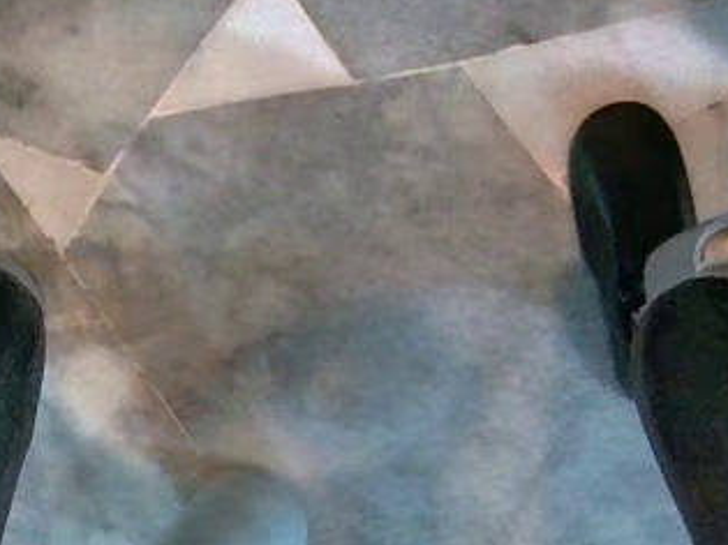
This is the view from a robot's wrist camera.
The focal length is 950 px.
distance the grey-veined marble floor tiles near <294, 160> and the surface at <246, 197>
Answer in a sentence. -> That's roughly 4.5 centimetres.
Tell me the distance from the viewpoint to the grey-veined marble floor tiles near <294, 160>. Tell me briefly. -> Roughly 66.3 centimetres.
Tell me how far into the scene the surface at <301, 61> sits, measured from the camera. Tell me briefly. -> Around 65.4 centimetres.
What's the camera depth reading for the surface at <146, 257>? Tell me briefly. -> 69.2 centimetres.
how far apart the surface at <320, 88> and the surface at <241, 382>
Tell me briefly. -> Estimated: 22.1 centimetres.
what is distance of the surface at <24, 81> to the camera
Tell me briefly. -> 69.6 centimetres.
Checking: how far is the surface at <146, 257> from the surface at <24, 81>? Tell me briefly. -> Roughly 16.7 centimetres in a straight line.
how far away is the surface at <241, 382> from the camera in this shot
Answer in a sentence. -> I'd say 68.9 centimetres.
